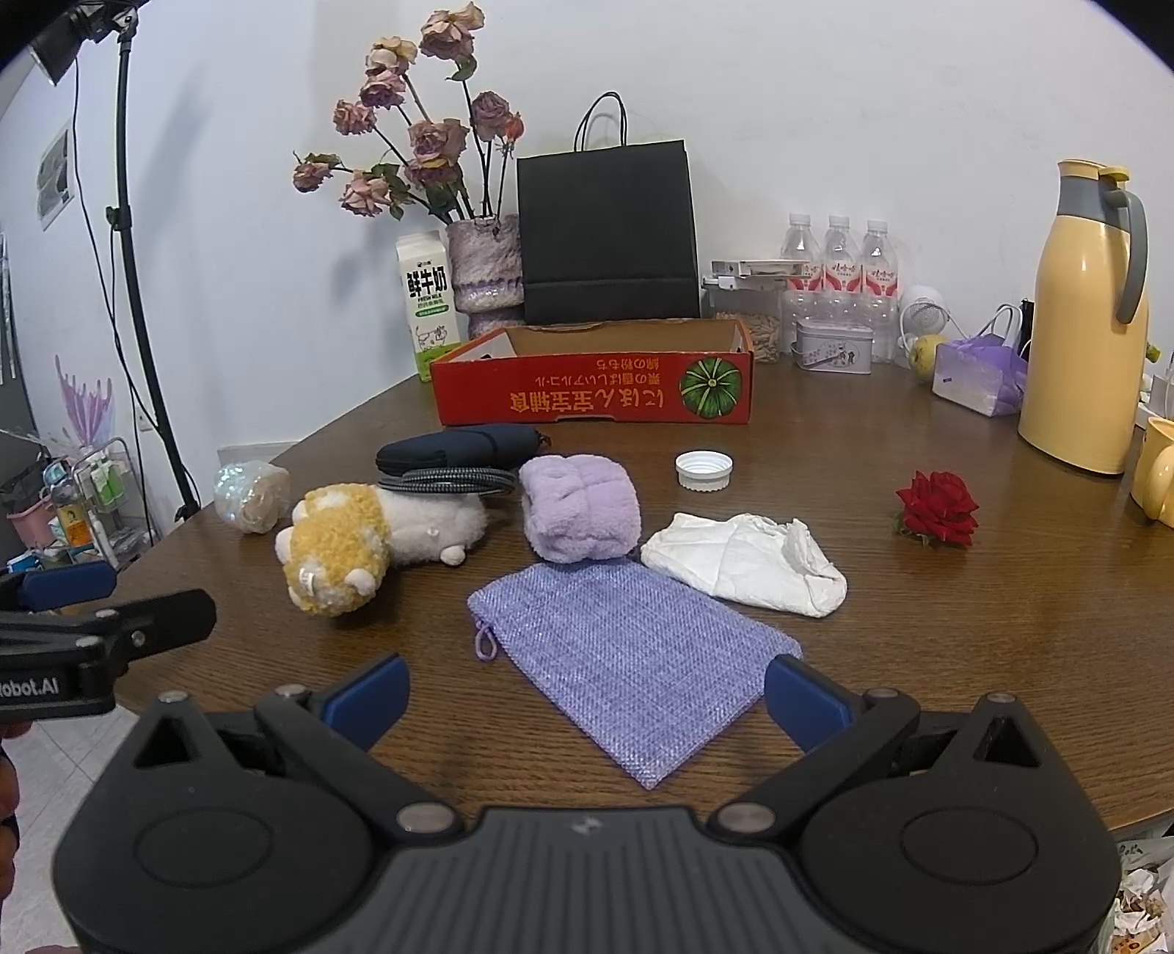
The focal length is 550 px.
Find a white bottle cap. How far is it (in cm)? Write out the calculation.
Pixel: (705, 470)
Opposite edges: (676, 471), (731, 471)
Size in the image = 731 - 676 = 55 px
Real size: about 4.0 cm
Distance = focal length * real size / size in the image = 550 * 4.0 / 55 = 40.0 cm
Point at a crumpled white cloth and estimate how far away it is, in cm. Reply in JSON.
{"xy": [745, 562], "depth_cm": 28.2}
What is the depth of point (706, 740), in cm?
19.3
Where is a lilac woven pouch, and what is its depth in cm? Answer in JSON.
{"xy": [632, 661], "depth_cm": 23.6}
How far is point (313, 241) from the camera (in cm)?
88.2
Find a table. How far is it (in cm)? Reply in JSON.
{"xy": [991, 661], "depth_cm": 20.6}
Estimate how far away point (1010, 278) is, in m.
0.621
